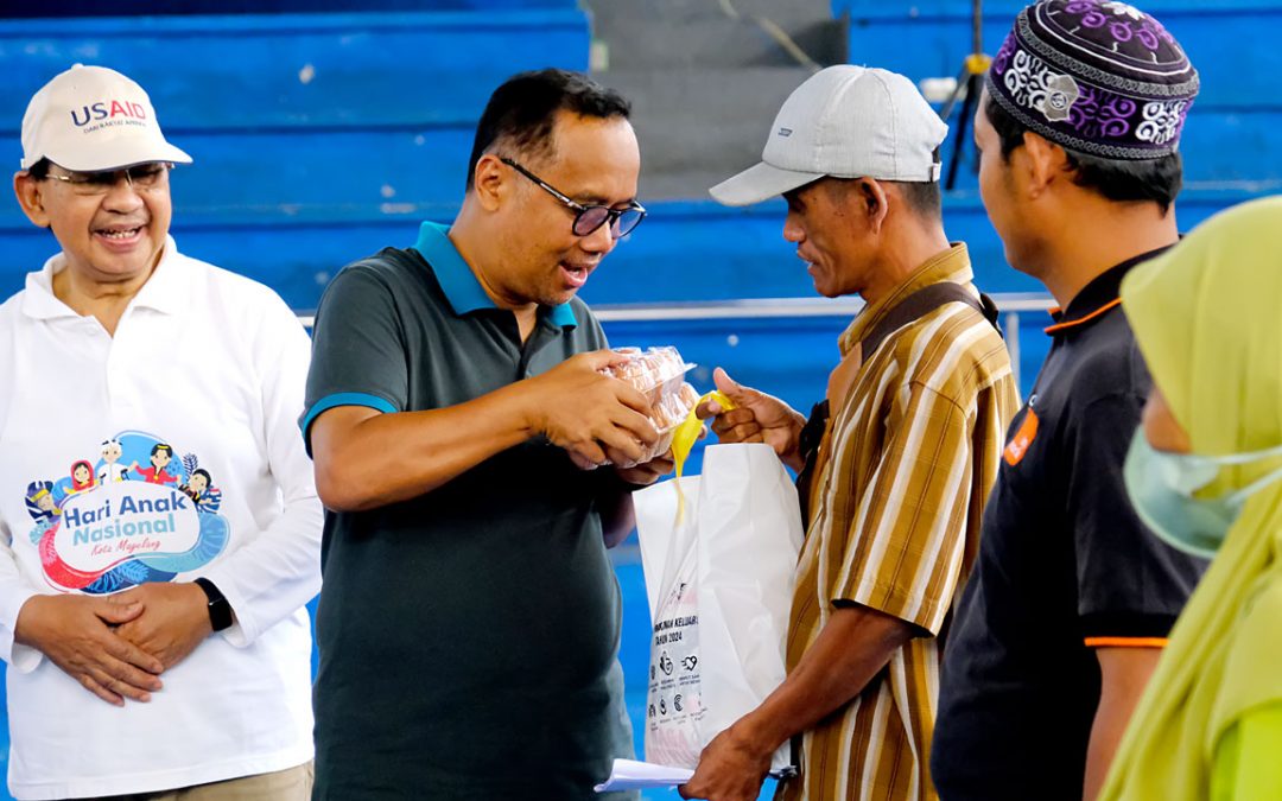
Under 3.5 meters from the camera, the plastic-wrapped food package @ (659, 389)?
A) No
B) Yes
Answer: B) Yes
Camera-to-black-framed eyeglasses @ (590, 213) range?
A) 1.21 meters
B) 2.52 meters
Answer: B) 2.52 meters
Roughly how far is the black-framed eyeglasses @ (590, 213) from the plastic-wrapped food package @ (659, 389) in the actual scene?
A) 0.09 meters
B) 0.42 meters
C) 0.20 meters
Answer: C) 0.20 meters
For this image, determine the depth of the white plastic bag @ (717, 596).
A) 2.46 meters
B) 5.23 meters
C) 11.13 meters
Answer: A) 2.46 meters
